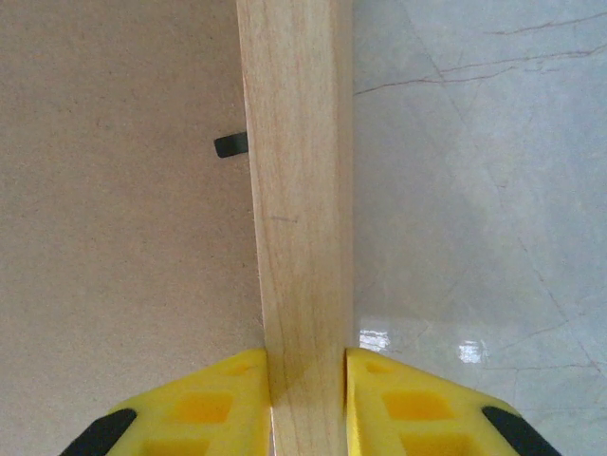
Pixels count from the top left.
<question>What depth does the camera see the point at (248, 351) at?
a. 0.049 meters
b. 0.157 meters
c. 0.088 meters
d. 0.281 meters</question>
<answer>c</answer>
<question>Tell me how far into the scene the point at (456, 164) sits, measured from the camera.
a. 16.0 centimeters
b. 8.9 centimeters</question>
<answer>b</answer>
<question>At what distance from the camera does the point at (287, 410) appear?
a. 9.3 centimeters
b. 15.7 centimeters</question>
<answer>a</answer>
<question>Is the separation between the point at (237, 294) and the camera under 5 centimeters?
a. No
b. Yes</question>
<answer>a</answer>
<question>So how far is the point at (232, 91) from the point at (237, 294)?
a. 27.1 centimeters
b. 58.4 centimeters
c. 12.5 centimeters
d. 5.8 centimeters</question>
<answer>d</answer>
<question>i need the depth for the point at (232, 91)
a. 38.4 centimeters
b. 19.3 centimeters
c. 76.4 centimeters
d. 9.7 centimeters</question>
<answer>d</answer>
